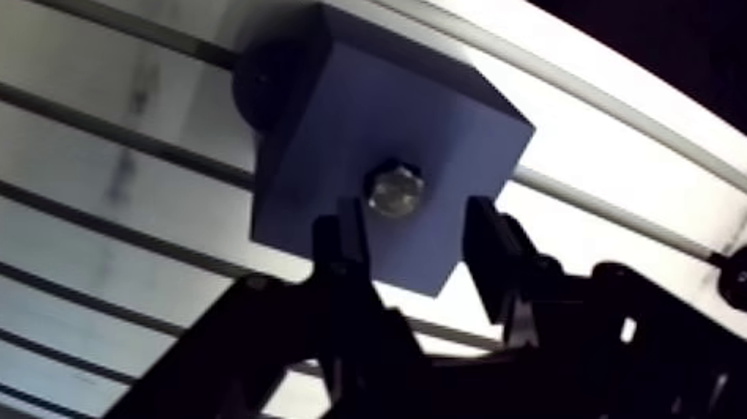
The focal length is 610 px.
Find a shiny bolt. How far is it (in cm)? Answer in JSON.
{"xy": [396, 188], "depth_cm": 19.4}
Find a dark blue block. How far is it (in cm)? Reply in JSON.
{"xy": [353, 128], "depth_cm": 19.0}
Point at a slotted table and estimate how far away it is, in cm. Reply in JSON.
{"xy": [38, 65], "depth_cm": 24.6}
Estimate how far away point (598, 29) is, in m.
0.249
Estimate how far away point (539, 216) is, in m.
0.290
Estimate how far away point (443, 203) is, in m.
0.203
